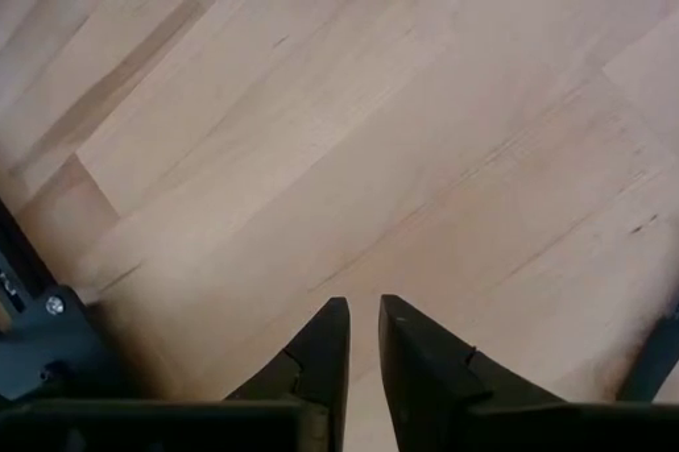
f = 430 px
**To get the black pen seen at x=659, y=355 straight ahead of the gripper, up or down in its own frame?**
down

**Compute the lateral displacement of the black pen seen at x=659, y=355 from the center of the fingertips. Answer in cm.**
right: 12.6 cm

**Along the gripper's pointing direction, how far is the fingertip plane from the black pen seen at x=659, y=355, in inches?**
about 1.8 in

